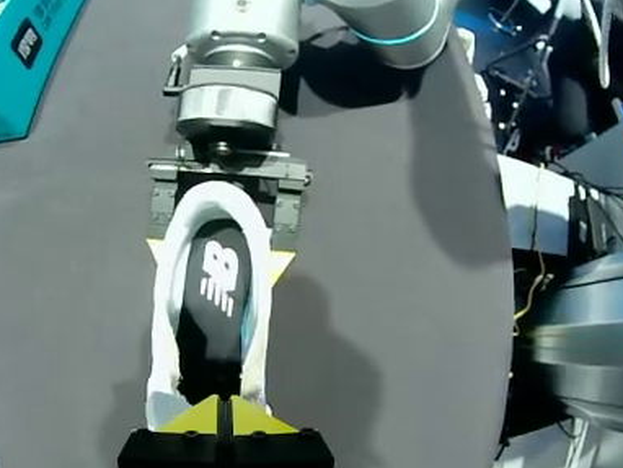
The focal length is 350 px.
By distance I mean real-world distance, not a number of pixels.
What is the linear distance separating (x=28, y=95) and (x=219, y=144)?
29.9cm

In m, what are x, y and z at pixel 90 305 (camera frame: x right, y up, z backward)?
(-0.213, -0.067, -0.281)

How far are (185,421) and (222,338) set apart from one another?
0.585 ft

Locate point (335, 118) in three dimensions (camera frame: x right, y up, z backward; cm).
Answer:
(3.1, 13.3, -38.2)

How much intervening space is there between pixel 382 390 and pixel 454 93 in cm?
39.4

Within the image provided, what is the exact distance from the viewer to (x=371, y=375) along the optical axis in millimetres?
319

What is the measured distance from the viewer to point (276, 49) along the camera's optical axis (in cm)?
24.6

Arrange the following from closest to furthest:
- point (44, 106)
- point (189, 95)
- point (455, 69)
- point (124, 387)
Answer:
point (189, 95) → point (124, 387) → point (44, 106) → point (455, 69)

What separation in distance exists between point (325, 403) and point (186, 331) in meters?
0.151

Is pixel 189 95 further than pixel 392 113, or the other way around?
pixel 392 113

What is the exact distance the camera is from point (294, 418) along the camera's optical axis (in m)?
0.294

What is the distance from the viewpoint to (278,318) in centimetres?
31.5

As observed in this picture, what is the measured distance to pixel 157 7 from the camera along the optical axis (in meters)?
0.389

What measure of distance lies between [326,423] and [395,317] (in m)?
0.125

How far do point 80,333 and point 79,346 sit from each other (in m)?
0.014

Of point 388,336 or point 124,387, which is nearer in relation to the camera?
point 124,387

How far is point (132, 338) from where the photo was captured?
0.283 m

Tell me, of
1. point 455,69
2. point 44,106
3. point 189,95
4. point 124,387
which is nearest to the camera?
point 189,95

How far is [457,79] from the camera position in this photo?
0.444 meters

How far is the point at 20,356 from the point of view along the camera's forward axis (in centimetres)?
24.9

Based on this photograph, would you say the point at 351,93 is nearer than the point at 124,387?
No

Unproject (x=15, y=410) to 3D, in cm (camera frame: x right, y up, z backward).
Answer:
(-31.0, -18.5, -23.1)

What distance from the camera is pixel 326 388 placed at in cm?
30.8
